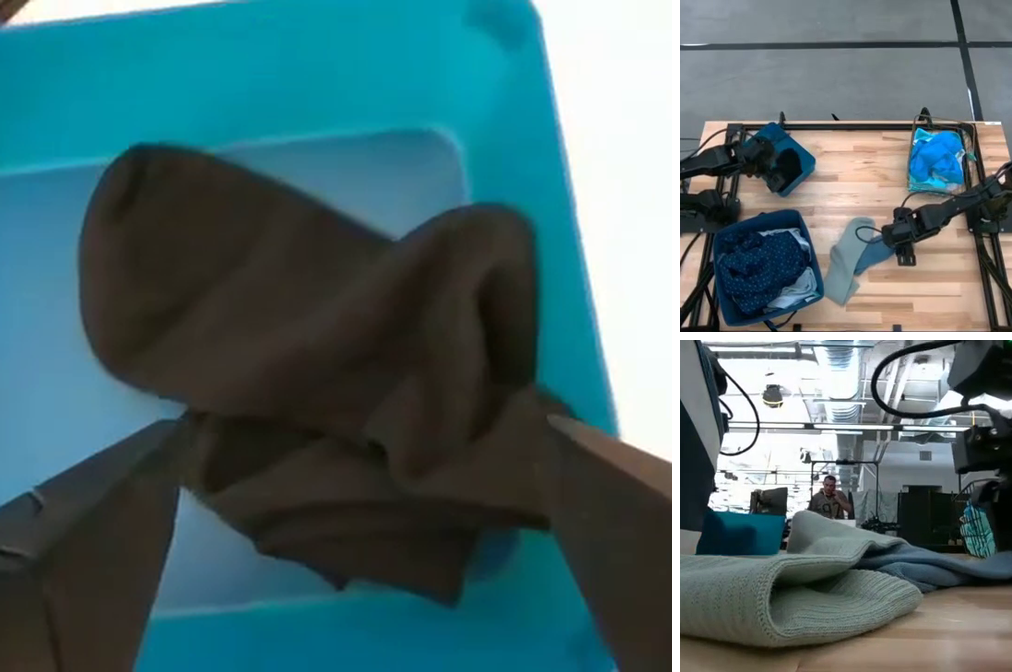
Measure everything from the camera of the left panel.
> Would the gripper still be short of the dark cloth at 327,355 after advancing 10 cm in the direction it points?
no
